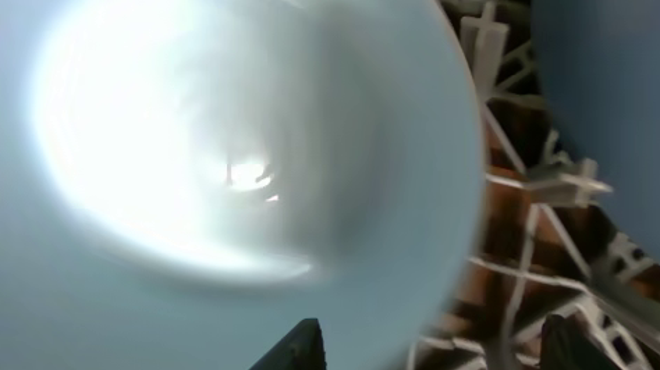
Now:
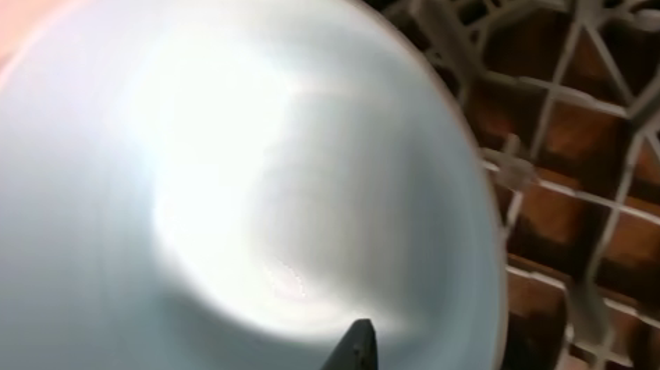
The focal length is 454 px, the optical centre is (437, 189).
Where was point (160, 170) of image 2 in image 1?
out of view
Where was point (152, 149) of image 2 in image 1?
out of view
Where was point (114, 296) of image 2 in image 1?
out of view
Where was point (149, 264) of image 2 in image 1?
out of view
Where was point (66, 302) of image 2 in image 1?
out of view
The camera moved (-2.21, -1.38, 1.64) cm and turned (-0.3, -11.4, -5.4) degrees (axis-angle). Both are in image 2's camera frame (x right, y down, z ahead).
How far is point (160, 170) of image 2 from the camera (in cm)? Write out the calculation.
In image 1: out of view, so can't triangulate
Depth by eye ≈ 12.9 cm
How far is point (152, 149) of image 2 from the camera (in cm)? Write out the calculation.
In image 1: out of view, so can't triangulate
Depth by eye ≈ 12.6 cm
